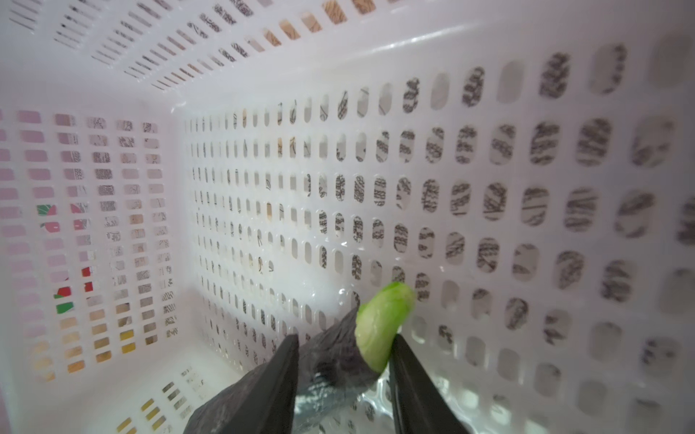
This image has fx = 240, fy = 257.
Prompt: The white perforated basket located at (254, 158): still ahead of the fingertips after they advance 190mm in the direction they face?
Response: No.

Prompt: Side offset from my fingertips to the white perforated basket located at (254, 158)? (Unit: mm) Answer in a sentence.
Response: Measured sideways from the fingers, the position of the white perforated basket located at (254, 158) is 50mm left.

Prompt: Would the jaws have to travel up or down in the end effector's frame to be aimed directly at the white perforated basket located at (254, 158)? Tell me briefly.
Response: The gripper should go up.

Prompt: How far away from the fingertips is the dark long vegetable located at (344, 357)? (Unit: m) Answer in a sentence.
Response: Right now, the dark long vegetable located at (344, 357) is 0.007m from the gripper tips.

